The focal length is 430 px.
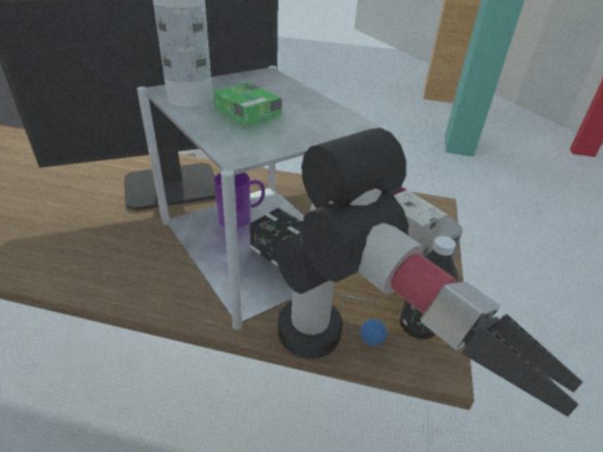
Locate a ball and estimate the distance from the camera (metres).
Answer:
[373,332], 0.693 metres

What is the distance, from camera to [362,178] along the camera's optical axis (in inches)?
17.75

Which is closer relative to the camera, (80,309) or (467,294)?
(467,294)

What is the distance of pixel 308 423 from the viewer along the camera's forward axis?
1.350m

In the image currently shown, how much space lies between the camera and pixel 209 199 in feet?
3.408

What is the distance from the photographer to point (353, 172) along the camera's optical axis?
1.460ft

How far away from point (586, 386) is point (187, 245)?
1467 mm

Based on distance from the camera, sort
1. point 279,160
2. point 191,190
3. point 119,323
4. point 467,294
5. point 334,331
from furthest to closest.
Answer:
point 191,190, point 119,323, point 334,331, point 279,160, point 467,294

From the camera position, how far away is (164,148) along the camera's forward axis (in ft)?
3.307

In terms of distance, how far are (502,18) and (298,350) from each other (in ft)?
7.883

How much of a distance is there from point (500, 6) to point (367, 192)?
240.5cm

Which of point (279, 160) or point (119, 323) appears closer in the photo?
point (279, 160)

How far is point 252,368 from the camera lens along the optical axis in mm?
1498

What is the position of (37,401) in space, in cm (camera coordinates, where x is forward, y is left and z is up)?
(136.4, 84.2, -55.9)

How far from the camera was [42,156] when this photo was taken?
3.033ft

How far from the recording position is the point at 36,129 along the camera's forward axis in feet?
2.915

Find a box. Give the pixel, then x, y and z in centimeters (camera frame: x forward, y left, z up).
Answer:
[247,103], at (66.7, 8.3, 18.9)

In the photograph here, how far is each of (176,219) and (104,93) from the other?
0.982 ft

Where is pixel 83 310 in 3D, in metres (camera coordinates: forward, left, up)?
(0.754, 0.383, -0.149)

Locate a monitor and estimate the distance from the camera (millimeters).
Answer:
[100,72], 868 millimeters
